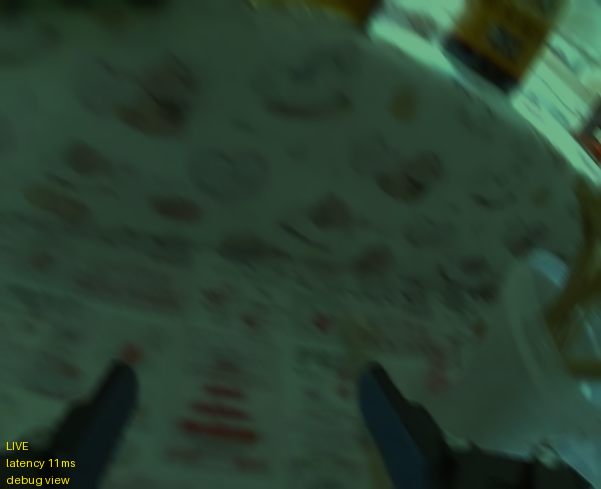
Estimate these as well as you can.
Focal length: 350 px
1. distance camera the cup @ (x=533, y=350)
12.8 centimeters.
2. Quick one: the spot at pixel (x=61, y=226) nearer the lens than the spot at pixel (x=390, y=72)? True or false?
False.
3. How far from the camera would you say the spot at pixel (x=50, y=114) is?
12.4 centimeters.
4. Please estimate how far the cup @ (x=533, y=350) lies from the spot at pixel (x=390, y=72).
13.7 centimeters.
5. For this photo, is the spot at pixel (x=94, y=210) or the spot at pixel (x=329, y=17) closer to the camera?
The spot at pixel (x=329, y=17).
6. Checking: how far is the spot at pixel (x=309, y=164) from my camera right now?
17.2 centimeters.
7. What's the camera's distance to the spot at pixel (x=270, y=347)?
18.3 centimeters.
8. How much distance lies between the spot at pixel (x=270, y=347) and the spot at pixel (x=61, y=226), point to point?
14.9 centimeters.
